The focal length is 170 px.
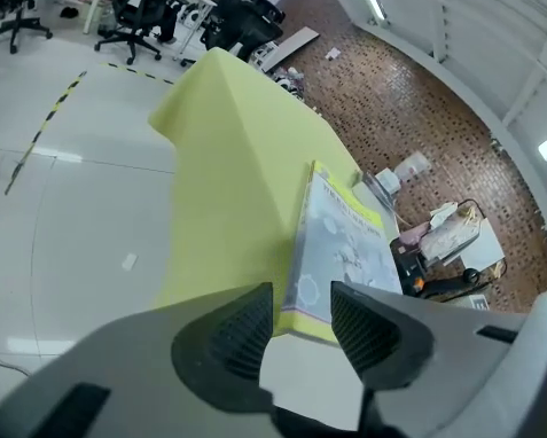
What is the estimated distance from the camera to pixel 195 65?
35.6 centimetres

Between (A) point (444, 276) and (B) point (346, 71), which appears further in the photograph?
(B) point (346, 71)

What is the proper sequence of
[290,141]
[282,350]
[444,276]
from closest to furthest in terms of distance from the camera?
1. [290,141]
2. [282,350]
3. [444,276]

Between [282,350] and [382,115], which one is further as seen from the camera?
[382,115]

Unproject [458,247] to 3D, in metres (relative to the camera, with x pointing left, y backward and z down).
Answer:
(-1.920, -1.228, 0.362)

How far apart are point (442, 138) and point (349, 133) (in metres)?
1.537

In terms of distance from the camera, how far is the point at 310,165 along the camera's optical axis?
11.98 inches

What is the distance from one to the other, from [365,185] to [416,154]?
228.9cm

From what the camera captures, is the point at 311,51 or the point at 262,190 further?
the point at 311,51

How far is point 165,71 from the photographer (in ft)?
4.230

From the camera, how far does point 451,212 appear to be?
1.374 meters

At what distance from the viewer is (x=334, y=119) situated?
2.829 meters

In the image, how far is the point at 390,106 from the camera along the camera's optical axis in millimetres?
2097

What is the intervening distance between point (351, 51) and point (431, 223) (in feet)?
12.376

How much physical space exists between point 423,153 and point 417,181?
450mm

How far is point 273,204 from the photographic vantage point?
19.1cm

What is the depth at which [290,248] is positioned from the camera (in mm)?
177

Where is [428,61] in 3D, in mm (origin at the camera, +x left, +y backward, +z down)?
(-2517, -1481, -2636)

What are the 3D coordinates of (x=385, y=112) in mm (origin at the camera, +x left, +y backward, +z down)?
(-1822, -2166, -1748)

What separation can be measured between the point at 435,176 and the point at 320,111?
8.063ft

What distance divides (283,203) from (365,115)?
127.60 inches

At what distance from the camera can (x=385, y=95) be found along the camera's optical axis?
83.72 inches

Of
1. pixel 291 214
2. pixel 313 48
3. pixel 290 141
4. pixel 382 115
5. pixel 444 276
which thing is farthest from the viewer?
pixel 313 48
